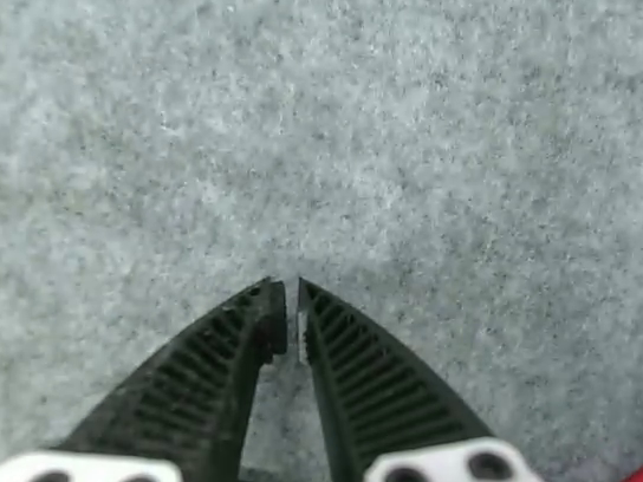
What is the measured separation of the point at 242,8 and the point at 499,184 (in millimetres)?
81

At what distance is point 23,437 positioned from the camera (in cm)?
12.6

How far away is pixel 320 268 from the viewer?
13.7 centimetres

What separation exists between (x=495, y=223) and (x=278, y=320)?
0.068 metres

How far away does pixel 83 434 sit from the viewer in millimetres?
83

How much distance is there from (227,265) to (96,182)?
36 millimetres

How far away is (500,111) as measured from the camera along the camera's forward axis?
145 millimetres

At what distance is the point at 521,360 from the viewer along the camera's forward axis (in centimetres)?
15.1

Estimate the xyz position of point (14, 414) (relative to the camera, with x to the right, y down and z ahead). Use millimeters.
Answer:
(-71, 40, 126)

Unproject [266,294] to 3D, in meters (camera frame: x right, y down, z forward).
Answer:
(-0.012, 0.012, 0.118)

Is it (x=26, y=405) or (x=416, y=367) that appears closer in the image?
(x=416, y=367)

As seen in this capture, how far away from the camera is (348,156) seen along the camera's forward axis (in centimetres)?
13.7

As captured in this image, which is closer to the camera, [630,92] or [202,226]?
[202,226]

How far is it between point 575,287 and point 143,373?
0.390 ft

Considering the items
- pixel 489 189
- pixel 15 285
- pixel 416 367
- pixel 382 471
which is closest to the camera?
pixel 382 471

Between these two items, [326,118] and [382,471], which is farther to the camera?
[326,118]

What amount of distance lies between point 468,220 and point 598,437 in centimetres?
7.7

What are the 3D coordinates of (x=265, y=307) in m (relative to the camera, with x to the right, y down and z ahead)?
(-0.012, 0.014, 0.115)

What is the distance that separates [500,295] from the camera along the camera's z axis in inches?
5.84

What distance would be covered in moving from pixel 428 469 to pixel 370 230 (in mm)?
72

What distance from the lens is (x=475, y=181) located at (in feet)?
0.474

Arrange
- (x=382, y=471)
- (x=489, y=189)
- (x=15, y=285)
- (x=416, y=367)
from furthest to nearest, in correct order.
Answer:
(x=489, y=189), (x=15, y=285), (x=416, y=367), (x=382, y=471)

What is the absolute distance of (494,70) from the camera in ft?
0.471
